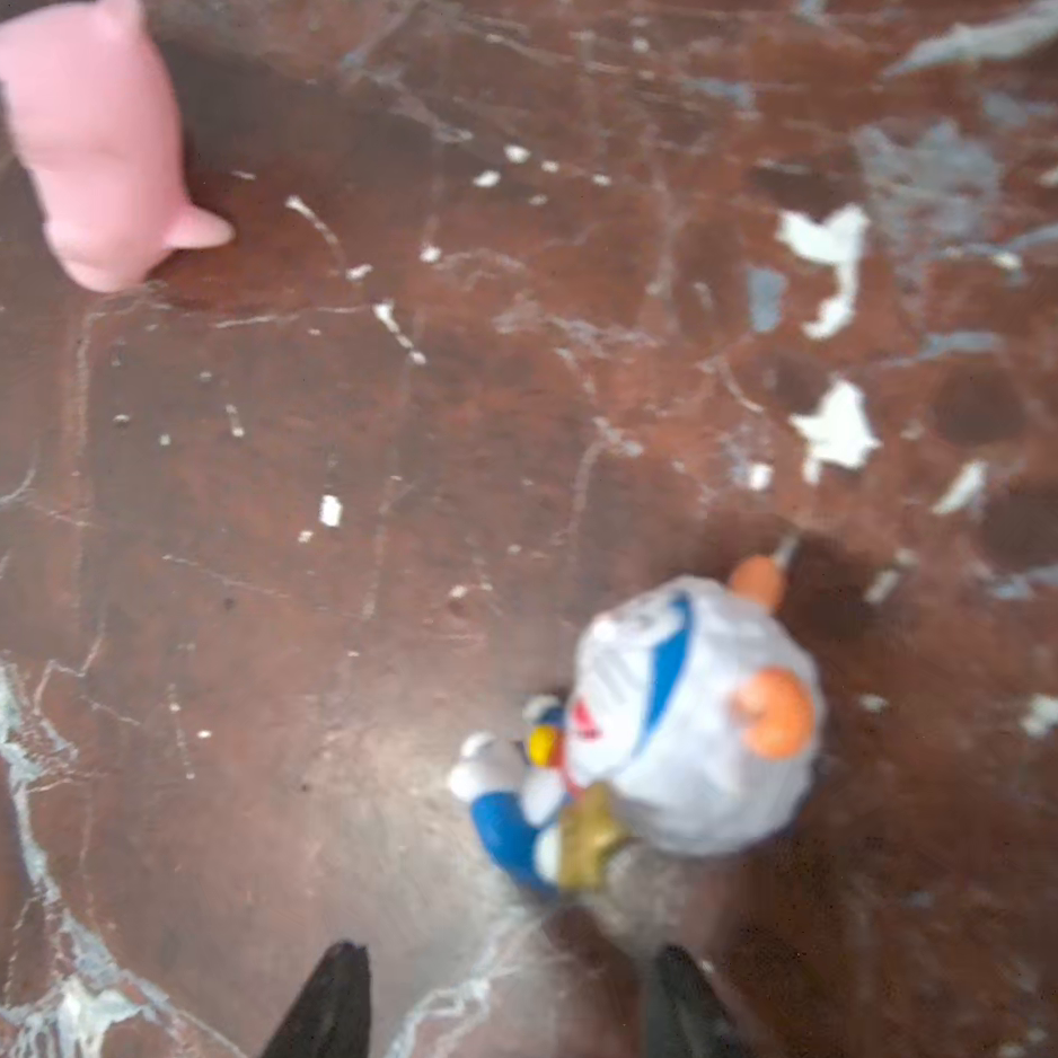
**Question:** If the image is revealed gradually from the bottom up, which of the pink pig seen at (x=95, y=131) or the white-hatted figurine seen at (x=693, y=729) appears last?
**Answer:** the pink pig

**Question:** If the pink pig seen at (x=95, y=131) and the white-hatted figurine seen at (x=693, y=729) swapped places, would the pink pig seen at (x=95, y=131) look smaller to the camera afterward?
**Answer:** no

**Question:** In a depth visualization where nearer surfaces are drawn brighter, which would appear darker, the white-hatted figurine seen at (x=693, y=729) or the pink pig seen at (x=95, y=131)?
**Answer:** the pink pig

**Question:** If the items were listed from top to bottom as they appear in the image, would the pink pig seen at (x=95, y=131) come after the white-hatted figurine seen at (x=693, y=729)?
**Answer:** no

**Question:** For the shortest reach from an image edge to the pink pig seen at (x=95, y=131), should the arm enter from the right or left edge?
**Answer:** left

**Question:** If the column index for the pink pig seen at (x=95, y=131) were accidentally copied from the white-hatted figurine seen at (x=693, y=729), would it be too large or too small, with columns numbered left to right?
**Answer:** too large

